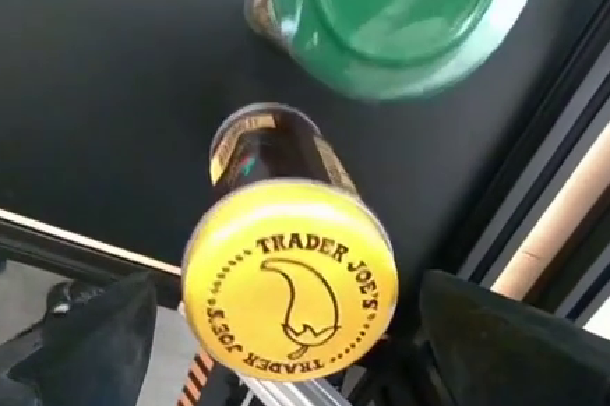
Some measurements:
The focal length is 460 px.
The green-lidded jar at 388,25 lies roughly 6cm from the fingertips.
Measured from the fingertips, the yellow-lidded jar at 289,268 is 3cm away.
